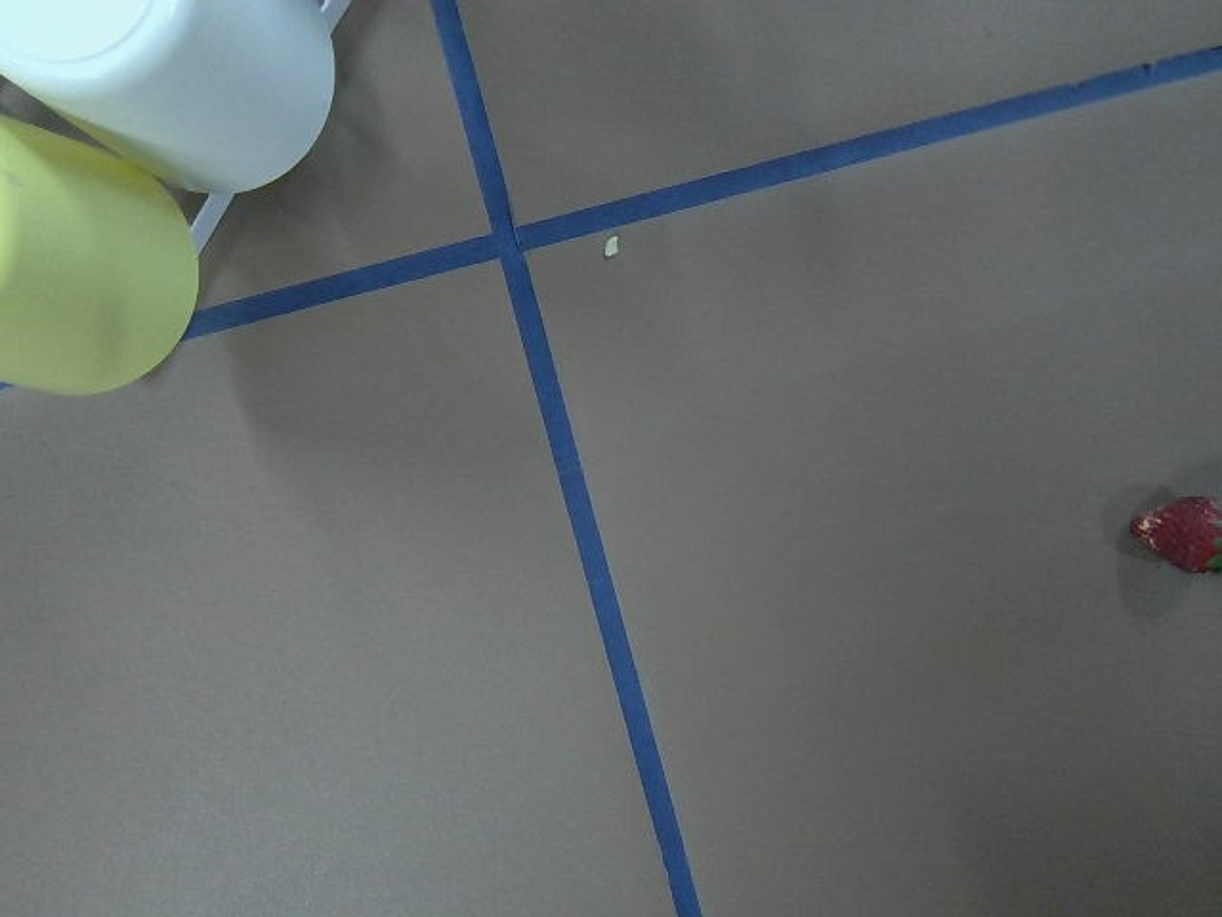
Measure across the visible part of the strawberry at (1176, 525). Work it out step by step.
Real size ≈ 2.6 cm
Edge pixels: (1176, 499), (1176, 566)
Size in the image = 566 − 499 = 67 px
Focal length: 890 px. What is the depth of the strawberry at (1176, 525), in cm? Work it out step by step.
Distance = focal length × real size ÷ size in the image = 890 × 2.6 ÷ 67 = 34.5 cm
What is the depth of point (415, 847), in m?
0.355
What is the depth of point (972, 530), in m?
0.357
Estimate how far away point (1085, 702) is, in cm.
36.3
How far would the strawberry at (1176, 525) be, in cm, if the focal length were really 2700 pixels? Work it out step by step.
Distance = focal length × real size ÷ size in the image = 2700 × 2.6 ÷ 67 = 104.8 cm
